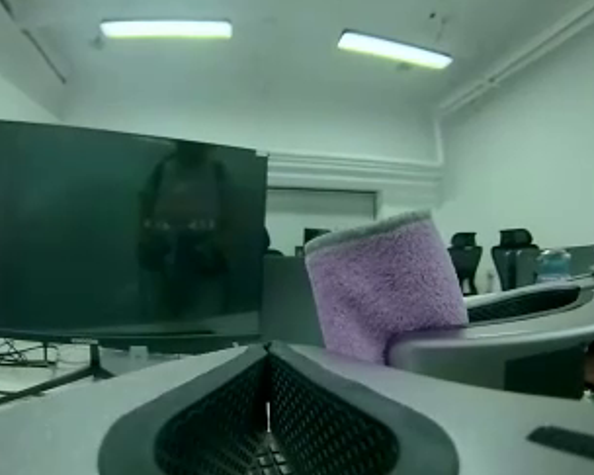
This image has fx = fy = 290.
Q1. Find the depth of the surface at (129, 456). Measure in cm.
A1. 4.3 centimetres

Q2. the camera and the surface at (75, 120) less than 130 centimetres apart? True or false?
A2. False

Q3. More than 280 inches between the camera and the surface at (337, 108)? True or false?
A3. False

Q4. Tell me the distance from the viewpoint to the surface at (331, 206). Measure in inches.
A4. 163.3 inches

